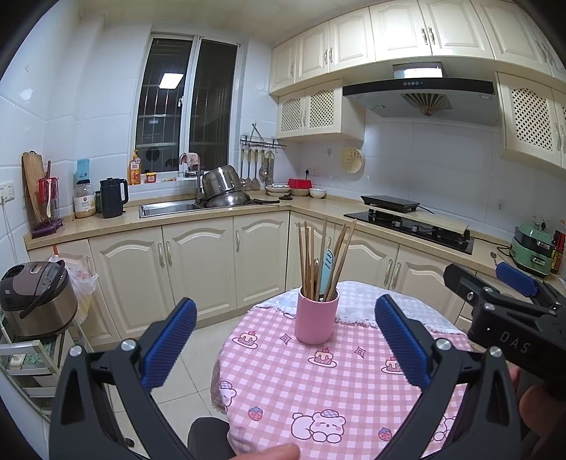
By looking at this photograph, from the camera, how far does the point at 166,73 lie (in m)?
1.181

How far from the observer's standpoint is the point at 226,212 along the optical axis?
122.2 cm

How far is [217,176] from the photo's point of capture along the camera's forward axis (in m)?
1.409

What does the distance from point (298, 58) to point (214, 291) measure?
1.886 meters

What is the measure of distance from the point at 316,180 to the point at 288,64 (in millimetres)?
1148

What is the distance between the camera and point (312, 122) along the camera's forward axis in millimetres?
1527

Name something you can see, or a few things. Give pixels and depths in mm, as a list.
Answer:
- pink-checked counter (340,389): 294 mm

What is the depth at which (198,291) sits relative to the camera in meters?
1.233

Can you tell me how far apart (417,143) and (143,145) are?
2.010m

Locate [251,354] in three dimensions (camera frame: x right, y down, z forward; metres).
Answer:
(-0.064, 0.225, 0.369)

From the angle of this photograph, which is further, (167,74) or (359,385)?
(167,74)

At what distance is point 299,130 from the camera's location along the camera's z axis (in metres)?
1.662

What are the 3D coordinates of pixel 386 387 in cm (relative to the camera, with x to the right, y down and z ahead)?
(17.8, 26.5, 28.6)

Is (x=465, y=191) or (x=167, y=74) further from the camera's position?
(x=167, y=74)

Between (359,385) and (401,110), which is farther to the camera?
(401,110)

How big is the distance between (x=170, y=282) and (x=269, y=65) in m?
2.018

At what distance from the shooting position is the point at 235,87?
1568 millimetres

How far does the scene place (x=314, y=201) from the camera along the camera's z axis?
172.1 centimetres
